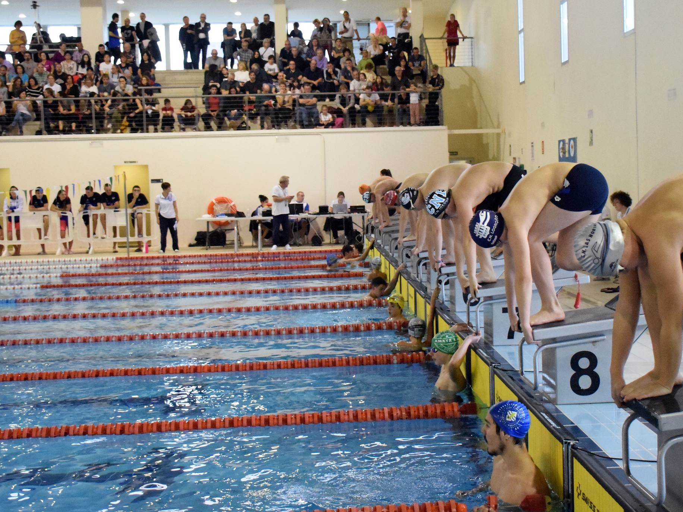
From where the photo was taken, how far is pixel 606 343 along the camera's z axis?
3.81 m

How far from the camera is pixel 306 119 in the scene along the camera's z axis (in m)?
17.3

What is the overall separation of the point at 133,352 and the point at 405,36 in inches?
546

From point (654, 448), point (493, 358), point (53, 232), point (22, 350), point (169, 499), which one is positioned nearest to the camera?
point (654, 448)

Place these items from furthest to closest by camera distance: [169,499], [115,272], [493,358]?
[115,272] > [493,358] > [169,499]

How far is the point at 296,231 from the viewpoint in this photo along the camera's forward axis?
54.3 ft

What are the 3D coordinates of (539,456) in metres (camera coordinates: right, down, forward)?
(0.94, 0.95, 3.62)

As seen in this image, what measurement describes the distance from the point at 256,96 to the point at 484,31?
224 inches

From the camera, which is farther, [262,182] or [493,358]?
[262,182]

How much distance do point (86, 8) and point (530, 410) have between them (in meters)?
18.9

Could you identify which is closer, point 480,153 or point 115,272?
point 115,272

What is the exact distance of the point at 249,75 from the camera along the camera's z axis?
17.9 m

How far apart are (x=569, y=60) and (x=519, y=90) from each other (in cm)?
352

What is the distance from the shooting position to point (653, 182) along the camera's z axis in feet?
28.6

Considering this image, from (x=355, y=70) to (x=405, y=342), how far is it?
12557 mm

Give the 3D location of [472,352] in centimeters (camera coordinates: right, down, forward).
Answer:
(90, 66, 523)

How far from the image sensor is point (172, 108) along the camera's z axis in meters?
17.4

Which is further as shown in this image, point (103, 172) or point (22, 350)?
point (103, 172)

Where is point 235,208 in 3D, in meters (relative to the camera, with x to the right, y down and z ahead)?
(-2.27, -1.03, 16.82)

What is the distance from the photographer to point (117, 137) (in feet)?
55.6

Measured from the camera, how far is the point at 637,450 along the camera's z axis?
3.11 metres

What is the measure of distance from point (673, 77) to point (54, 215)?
1222 centimetres

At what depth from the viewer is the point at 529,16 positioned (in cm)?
1402
